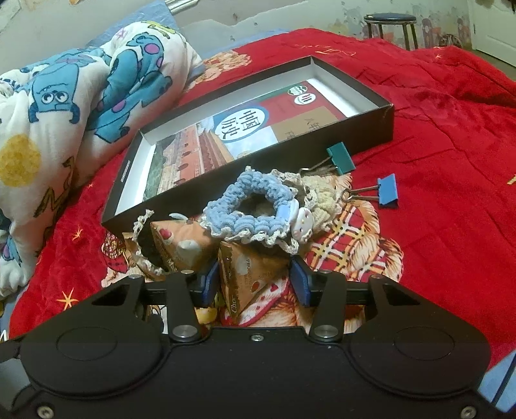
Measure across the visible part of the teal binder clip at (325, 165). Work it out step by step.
True size ≈ 4.0 cm
Endpoints: (309, 174), (349, 154)
Size in the image = sqrt((349 - 309)^2 + (174 - 154)^2) = 45 px
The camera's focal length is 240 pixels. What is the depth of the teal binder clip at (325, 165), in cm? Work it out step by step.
Distance from the camera = focal length * true size / size in the image = 240 * 4.0 / 45 = 21.3 cm
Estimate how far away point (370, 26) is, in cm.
91.6
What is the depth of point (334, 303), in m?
0.070
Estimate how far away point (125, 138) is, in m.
0.441
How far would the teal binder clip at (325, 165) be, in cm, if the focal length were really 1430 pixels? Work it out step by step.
Distance from the camera = focal length * true size / size in the image = 1430 * 4.0 / 45 = 127.1 cm
